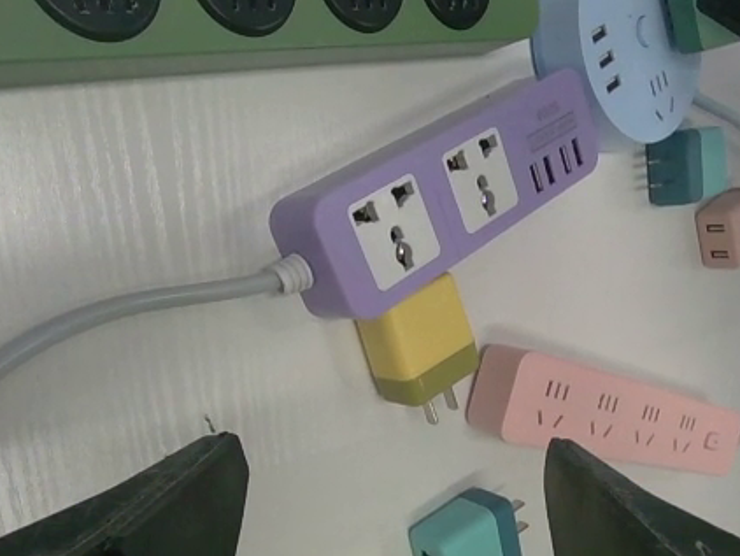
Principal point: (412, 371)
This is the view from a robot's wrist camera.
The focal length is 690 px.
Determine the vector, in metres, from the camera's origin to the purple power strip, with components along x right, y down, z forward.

[-0.009, -0.054, 0.253]

